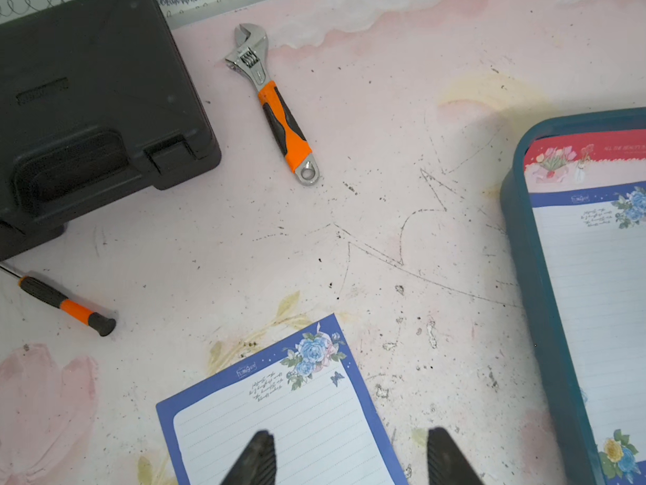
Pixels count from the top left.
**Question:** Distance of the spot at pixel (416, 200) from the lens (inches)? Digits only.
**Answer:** 14.1

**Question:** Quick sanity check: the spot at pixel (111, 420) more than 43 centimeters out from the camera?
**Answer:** No

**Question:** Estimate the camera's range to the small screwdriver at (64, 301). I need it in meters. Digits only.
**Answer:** 0.333

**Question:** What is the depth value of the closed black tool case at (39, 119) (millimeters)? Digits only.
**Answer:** 325

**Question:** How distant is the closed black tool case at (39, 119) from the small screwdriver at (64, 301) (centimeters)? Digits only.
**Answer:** 14.8

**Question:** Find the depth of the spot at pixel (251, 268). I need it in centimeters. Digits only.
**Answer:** 34.4

